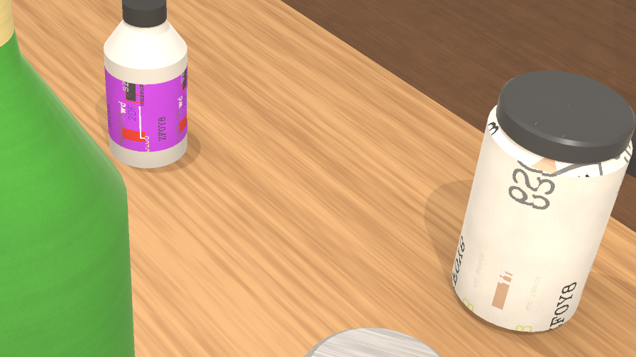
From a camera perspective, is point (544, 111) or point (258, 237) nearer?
point (544, 111)

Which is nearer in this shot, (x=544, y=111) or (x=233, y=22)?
(x=544, y=111)

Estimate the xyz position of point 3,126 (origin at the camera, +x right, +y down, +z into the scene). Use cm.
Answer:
(-8.7, -1.5, 26.5)

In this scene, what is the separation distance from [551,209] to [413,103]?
283 mm

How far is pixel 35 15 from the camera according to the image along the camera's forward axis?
33.99 inches

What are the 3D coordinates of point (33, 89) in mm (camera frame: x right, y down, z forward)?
(-82, -26, 275)

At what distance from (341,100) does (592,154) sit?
1.027 ft

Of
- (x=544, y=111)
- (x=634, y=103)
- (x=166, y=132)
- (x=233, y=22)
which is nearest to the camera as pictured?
(x=544, y=111)

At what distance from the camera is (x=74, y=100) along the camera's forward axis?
0.76 metres

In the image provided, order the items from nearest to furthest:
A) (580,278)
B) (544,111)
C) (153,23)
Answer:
1. (544,111)
2. (580,278)
3. (153,23)

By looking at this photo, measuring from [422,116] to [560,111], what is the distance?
0.26 metres

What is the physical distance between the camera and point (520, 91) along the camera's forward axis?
1.794 feet

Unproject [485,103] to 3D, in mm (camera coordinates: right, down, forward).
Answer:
(378, -169, 2156)

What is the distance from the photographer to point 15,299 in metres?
0.27

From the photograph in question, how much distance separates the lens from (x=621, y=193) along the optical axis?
6.335 ft

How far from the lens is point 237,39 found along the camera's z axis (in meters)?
0.86

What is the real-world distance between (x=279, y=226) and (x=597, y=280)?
0.22 metres

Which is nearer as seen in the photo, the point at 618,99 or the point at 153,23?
the point at 618,99

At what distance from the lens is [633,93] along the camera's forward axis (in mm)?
2246

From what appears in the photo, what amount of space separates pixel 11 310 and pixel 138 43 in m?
0.40

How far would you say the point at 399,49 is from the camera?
231.8 cm

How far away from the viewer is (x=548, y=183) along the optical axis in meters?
0.52

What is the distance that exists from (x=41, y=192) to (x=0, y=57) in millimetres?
40
